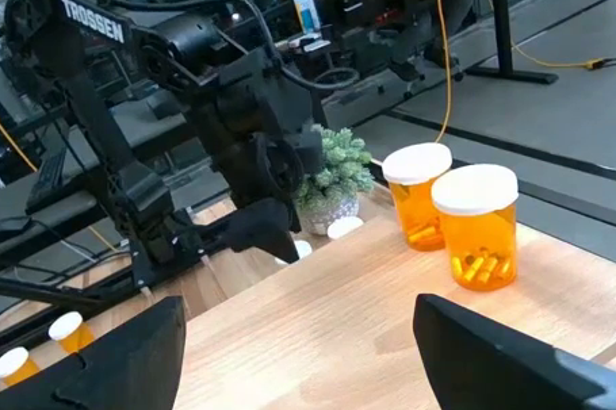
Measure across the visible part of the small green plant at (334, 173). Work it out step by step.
Actual size ≈ 10.7 cm
Edge pixels: (334, 131), (334, 205)
Size in pixels = 205 - 131 = 74 px
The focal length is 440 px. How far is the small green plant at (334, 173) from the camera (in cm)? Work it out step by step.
Distance from the camera = focal length × actual size / size in pixels = 440 × 10.7 / 74 = 63.6 cm
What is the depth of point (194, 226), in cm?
76.5
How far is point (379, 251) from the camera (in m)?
0.340
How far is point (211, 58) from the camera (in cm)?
41.5
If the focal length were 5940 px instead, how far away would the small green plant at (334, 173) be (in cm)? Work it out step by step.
Distance from the camera = focal length × actual size / size in pixels = 5940 × 10.7 / 74 = 858.9 cm
